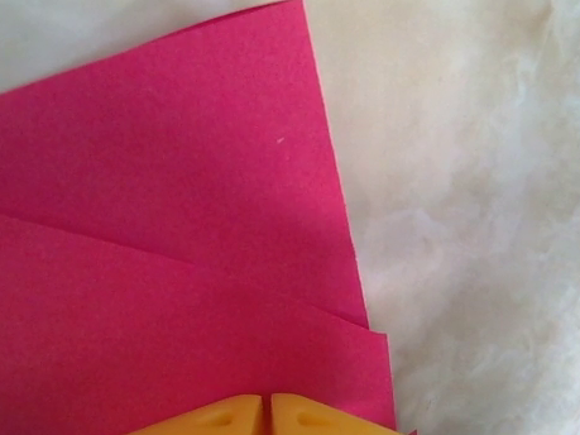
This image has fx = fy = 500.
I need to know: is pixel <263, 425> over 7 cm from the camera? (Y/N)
Y

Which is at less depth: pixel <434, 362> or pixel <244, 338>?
pixel <244, 338>

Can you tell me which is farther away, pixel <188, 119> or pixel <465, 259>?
pixel <465, 259>

